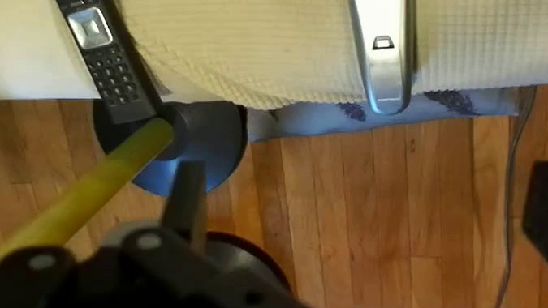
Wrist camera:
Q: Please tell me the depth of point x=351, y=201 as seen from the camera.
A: 124.2cm
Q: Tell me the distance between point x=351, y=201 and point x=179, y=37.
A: 79.7cm
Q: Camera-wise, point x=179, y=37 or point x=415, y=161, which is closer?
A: Point x=179, y=37
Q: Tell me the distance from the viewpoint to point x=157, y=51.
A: 51.7cm
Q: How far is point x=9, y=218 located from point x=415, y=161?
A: 100.8cm
